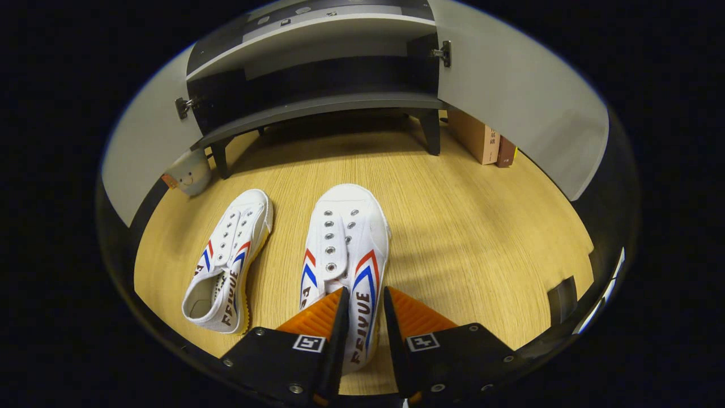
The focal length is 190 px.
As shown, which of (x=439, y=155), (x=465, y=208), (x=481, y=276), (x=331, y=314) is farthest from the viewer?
(x=439, y=155)

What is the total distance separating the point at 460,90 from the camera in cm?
16.5

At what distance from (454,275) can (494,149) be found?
273mm

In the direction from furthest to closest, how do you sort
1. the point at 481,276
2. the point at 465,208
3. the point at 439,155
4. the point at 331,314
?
the point at 439,155
the point at 465,208
the point at 481,276
the point at 331,314

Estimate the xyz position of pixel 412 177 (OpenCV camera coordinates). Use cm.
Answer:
(7.4, -5.2, 26.3)

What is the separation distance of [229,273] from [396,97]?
0.337 m

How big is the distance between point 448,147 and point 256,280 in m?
0.412

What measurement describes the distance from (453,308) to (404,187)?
188mm

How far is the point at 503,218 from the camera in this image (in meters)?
0.199

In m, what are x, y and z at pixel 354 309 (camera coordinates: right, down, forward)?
(-0.006, 0.085, 0.114)

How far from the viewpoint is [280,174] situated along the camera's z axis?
29.4 cm

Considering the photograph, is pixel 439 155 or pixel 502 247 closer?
pixel 502 247

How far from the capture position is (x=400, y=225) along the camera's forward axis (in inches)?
8.21

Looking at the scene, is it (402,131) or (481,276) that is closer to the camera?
(481,276)

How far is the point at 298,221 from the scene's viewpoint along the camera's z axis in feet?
0.717

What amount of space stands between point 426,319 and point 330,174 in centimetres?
25.6

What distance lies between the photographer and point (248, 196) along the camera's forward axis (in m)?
0.211

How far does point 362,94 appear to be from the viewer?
253 mm

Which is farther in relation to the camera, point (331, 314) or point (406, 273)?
point (406, 273)

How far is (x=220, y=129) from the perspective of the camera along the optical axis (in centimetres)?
24.0

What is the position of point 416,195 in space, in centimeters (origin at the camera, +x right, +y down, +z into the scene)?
(7.2, -1.9, 23.8)

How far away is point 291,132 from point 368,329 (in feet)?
1.652

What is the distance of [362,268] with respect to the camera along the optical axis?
0.449 ft
